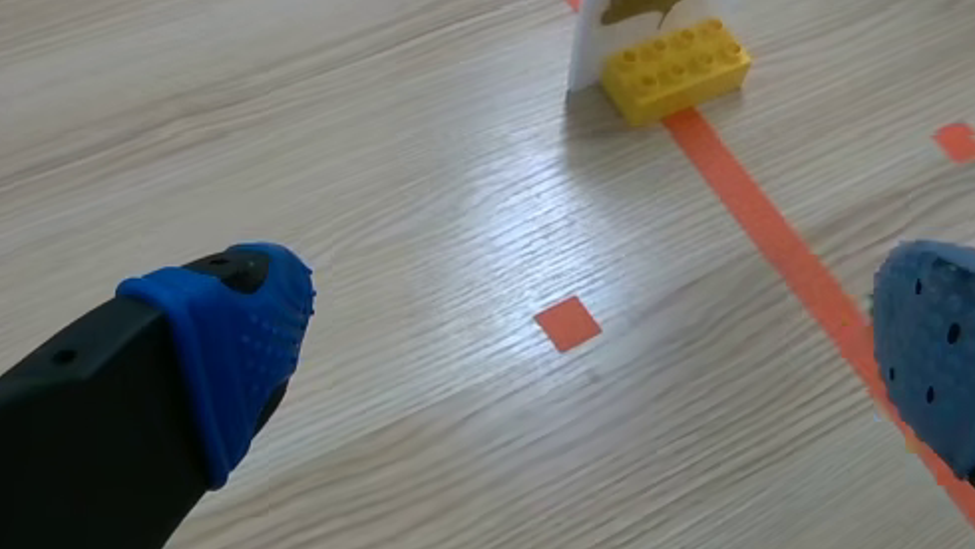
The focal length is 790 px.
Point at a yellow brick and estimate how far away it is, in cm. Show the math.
Location: (679, 70)
Edge pixels: (610, 96), (741, 45)
Apparent size = sqrt((741 - 610)**2 + (96 - 45)**2) = 141 px
Real size ~ 6.8 cm
Depth = focal length * real size / apparent size = 790 * 6.8 / 141 = 38.1 cm
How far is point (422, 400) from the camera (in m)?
0.302
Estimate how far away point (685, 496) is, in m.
0.286
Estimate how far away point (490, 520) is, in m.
0.281
